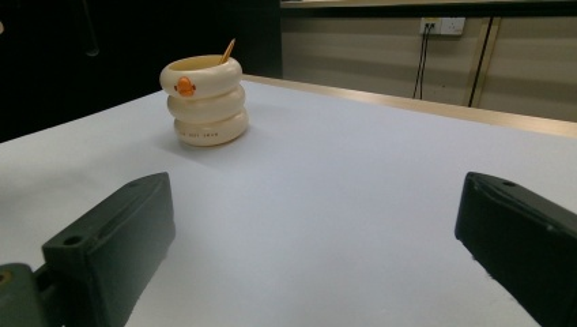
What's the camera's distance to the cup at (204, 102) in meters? about 0.353 m
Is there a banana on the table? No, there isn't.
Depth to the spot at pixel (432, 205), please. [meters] about 0.262 m
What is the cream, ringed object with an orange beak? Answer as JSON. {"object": "duck-themed cup or pen holder"}
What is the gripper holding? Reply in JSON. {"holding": null}
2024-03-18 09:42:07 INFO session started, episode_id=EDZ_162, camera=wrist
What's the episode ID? EDZ_162
